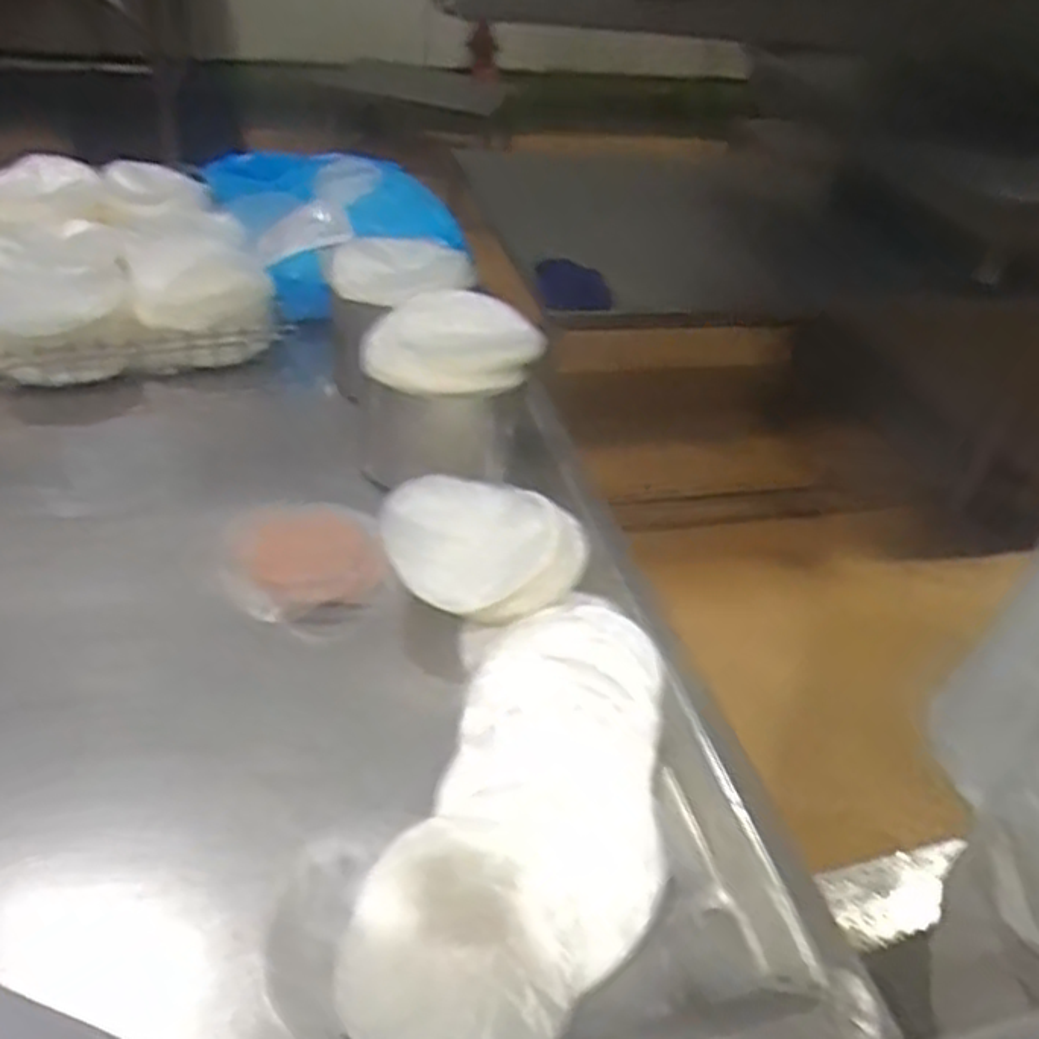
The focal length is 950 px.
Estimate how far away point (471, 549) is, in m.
0.688
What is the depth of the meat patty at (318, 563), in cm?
74.1
